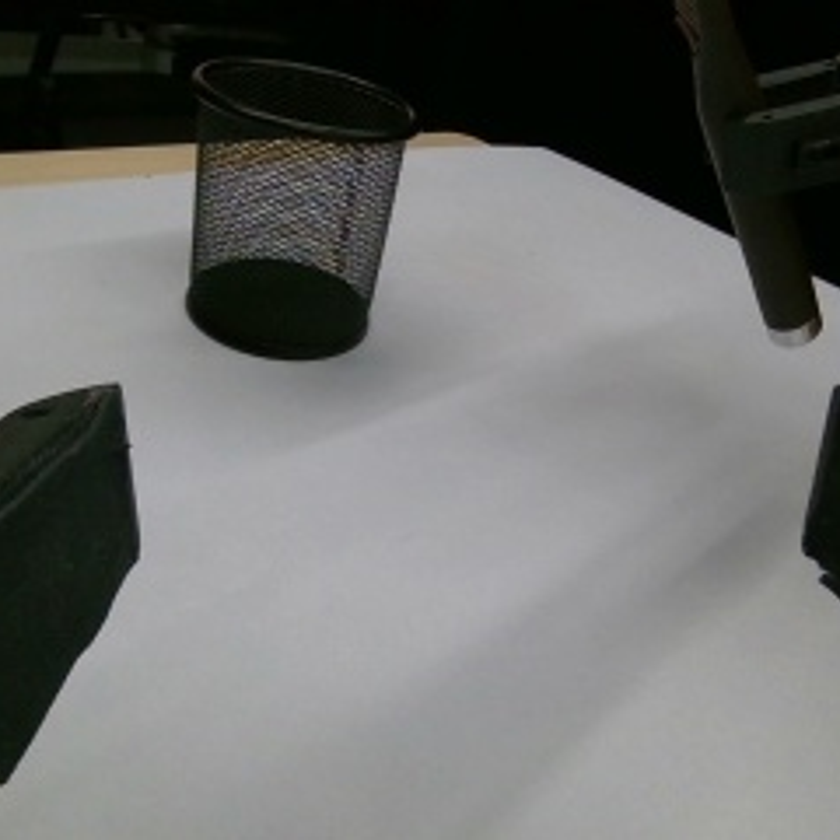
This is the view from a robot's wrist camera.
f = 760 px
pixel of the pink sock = pink sock not visible
